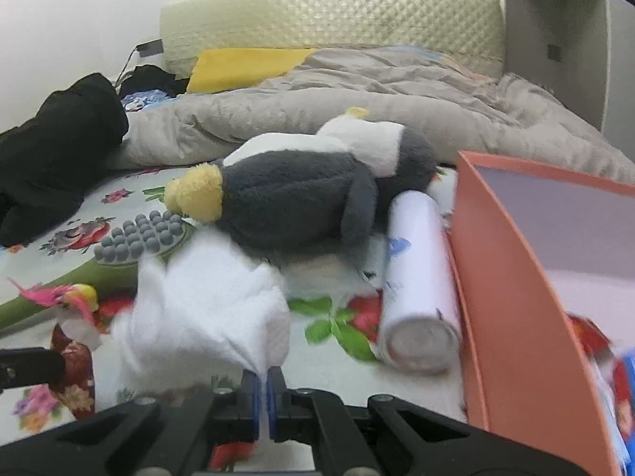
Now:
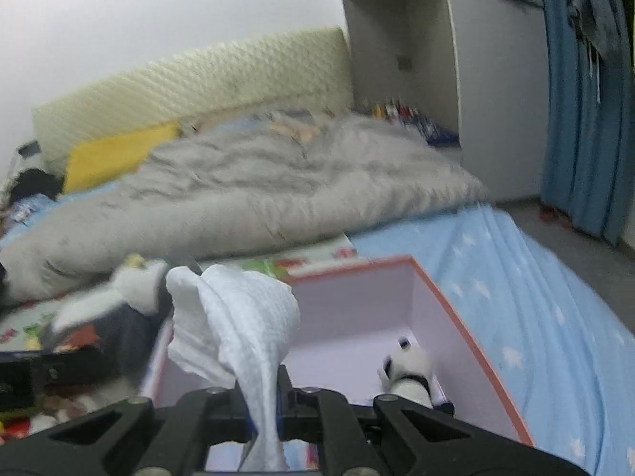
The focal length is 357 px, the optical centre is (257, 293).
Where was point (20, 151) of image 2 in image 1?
[139, 48]
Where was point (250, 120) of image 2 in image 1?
[424, 51]
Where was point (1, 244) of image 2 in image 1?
hidden
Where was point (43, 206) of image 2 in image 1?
[161, 101]
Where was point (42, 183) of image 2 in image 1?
[161, 81]
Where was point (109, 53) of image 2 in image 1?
out of view
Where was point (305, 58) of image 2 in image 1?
[463, 18]
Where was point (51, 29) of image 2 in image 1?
out of view
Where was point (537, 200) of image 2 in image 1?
out of view
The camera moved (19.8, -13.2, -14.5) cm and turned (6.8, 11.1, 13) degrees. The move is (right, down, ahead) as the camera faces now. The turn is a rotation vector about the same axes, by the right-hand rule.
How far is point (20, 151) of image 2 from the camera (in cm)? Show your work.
Same point in image 1: (139, 48)
Lens distortion: too large to triangulate
Depth by eye ≈ 181.2 cm
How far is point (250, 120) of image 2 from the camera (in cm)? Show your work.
Same point in image 1: (424, 51)
Lens distortion: too large to triangulate
Depth by eye ≈ 114.7 cm
